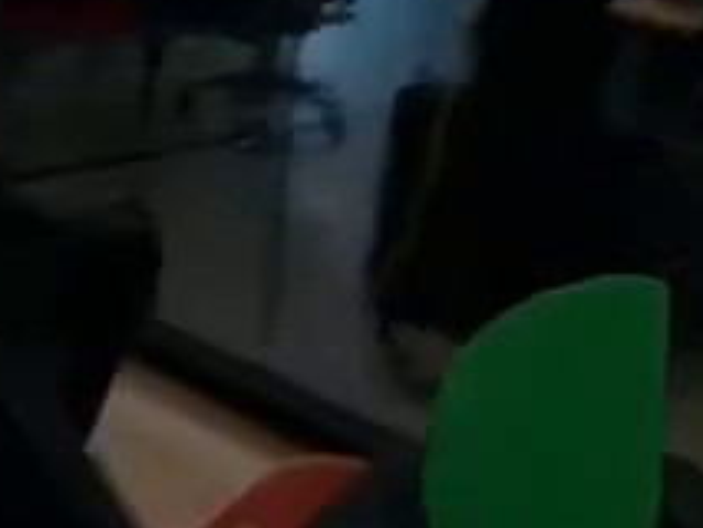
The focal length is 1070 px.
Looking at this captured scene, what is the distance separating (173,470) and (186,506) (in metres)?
0.027

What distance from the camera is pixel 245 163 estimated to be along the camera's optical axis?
3.844m

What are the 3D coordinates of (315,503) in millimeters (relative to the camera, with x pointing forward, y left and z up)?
(365, 12, -82)

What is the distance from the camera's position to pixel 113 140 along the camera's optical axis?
12.688 ft

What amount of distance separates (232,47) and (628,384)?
13.430ft

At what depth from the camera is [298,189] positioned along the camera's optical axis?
11.912ft

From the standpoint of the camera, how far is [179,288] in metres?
2.779

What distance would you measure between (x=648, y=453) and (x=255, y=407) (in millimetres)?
428

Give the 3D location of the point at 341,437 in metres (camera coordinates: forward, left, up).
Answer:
(0.478, 0.004, -0.078)

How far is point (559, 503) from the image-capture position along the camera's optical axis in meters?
0.090

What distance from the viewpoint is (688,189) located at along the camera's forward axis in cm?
288.0

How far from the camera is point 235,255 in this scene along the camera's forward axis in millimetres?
3011

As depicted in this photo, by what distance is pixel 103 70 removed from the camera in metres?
3.748

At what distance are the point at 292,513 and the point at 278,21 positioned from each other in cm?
382.6

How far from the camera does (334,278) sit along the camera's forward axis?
293.3 centimetres

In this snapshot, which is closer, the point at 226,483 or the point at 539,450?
the point at 539,450

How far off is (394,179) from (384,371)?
0.507 metres

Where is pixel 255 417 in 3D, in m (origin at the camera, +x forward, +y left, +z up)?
(0.510, 0.044, -0.073)

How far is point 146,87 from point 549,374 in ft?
12.898
